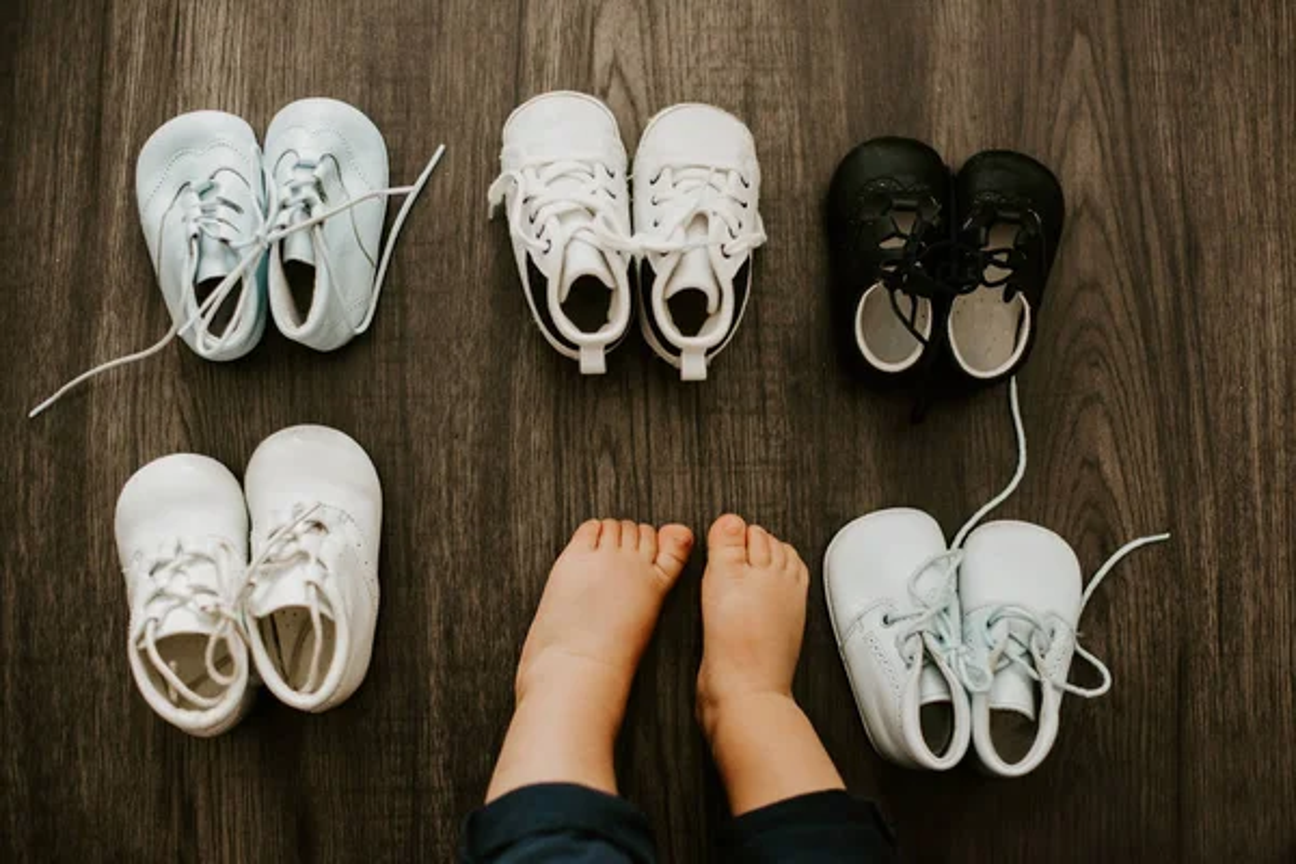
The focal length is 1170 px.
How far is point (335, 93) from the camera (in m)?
0.57
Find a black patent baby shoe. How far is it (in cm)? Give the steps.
Pixel: (888, 258)
Opposite edges: (886, 383), (893, 139)
Size in the image = sqrt((893 - 886)^2 + (383 - 139)^2) = 244 px
Actual size ≈ 11.5 cm
Distance from the camera = focal length * actual size / size in the image = 1170 * 11.5 / 244 = 55.1 cm
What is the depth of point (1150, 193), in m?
0.58
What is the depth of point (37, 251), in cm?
56.2
